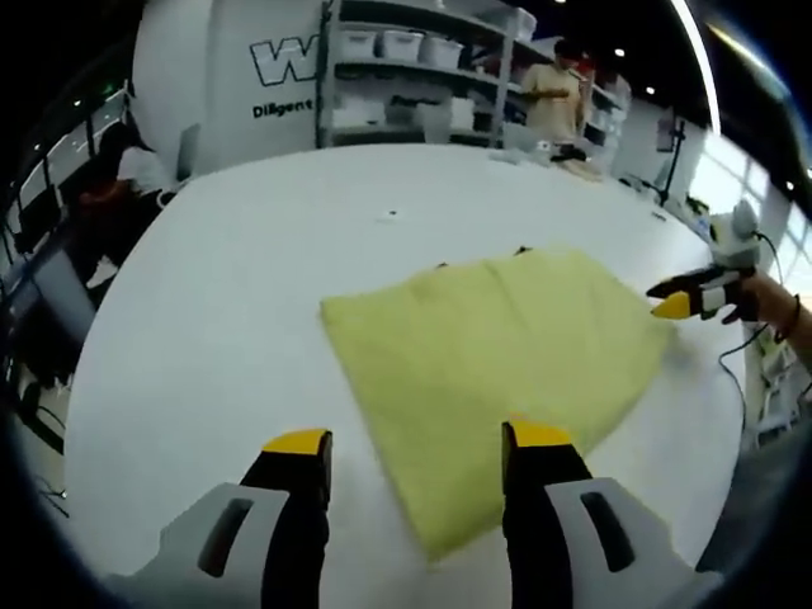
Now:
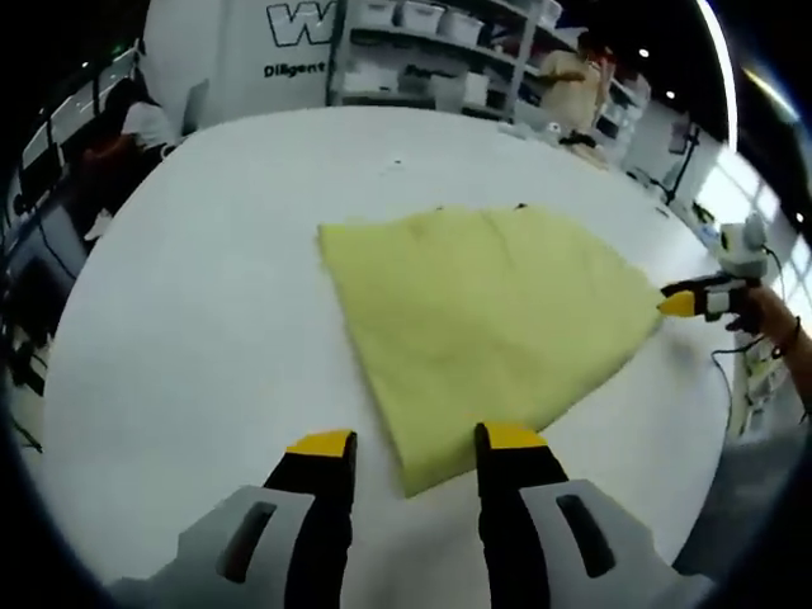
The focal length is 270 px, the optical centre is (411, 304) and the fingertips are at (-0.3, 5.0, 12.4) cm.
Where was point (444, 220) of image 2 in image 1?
[448, 277]
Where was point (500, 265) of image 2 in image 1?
[505, 325]
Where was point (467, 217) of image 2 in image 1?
[471, 271]
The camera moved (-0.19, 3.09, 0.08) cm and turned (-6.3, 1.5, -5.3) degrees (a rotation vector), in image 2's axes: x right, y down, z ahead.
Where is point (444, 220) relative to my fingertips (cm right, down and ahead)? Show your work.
In image 1: (448, 277)
Lens distortion: too large to triangulate
Estimated depth ~ 24.6 cm
Right of the camera ~ 3.1 cm
Down from the camera ~ -8.0 cm
From the fingertips = (right, down, depth) - fingertips = (3.1, -8.0, 24.6) - (-0.3, 5.0, 12.4) = (3.4, -13.0, 12.2) cm
Would the fingertips close on that exact spot? no
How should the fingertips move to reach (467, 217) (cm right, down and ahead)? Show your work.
In image 1: (471, 271)
Lens distortion: too large to triangulate
Estimated depth ~ 25.3 cm
Right of the camera ~ 5.5 cm
Down from the camera ~ -8.5 cm
From the fingertips = (right, down, depth) - fingertips = (5.5, -8.5, 25.3) - (-0.3, 5.0, 12.4) = (5.8, -13.5, 12.9) cm
Would the fingertips close on that exact spot? no
